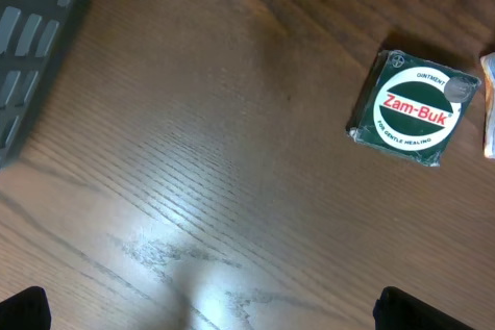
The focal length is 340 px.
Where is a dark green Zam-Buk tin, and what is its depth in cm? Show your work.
Pixel: (418, 97)
Endpoints: (363, 91), (457, 123)
Apparent size = sqrt((457 - 363)**2 + (123 - 91)**2) = 99 px
True size ~ 6.5 cm
Depth = focal length * true size / apparent size = 340 * 6.5 / 99 = 22.3 cm
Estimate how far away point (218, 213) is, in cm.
29.4
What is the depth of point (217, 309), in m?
0.319
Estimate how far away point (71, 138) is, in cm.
29.5
